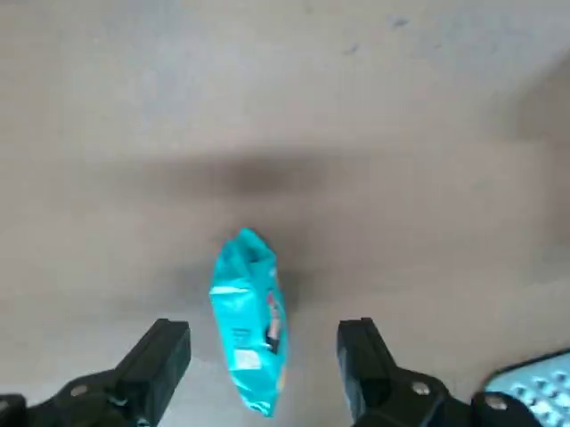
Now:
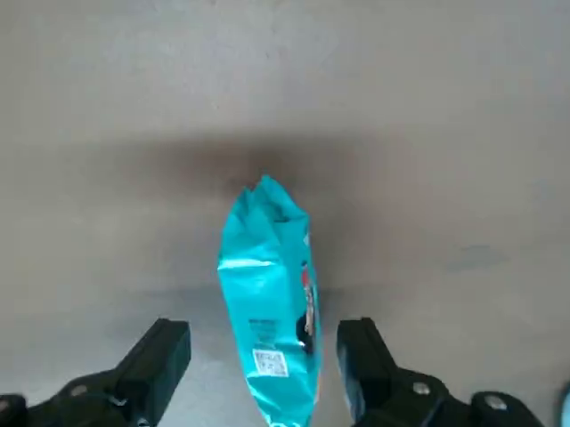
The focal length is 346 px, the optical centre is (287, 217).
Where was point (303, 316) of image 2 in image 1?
[268, 326]
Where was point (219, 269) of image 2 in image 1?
[210, 293]
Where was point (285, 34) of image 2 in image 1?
[257, 132]
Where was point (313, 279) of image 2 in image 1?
[277, 298]
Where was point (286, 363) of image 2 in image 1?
[258, 358]
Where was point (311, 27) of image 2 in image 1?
[275, 127]
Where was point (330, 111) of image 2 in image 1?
[290, 181]
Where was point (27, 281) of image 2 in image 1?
[72, 301]
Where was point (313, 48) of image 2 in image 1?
[277, 140]
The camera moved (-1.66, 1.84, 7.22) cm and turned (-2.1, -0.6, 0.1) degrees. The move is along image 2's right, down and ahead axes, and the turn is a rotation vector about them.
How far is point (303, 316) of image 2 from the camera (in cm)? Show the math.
In image 1: (268, 326)
Lens distortion: small
Without the rotation = (268, 326) rotated by (2.1, 0.6, -0.1) degrees = (272, 312)
Disparity in x = 272 - 303 = -31 px
Pixels from centre = 272 - 287 = -15 px
Depth = (focal length · move right - pixels from centre · move ahead) / disparity = (346 · (-1.66) - (-15) · 7.22) / (-31) = (-574.36 - (-108.3)) / (-31) = -466.06 / (-31) = 15.0 cm
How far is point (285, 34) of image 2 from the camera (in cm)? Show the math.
In image 1: (257, 132)
Lens distortion: small
Without the rotation = (257, 132) rotated by (2.1, 0.6, -0.1) degrees = (260, 119)
Disparity in y = 119 - 34 = 85 px
Pixels from centre = 119 - 217 = -98 px
Depth = (focal length · move down - pixels from centre · move ahead) / disparity = (346 · 1.84 - (-98) · 7.22) / 85 = (636.64 - (-707.56)) / 85 = 1344.2 / 85 = 15.8 cm
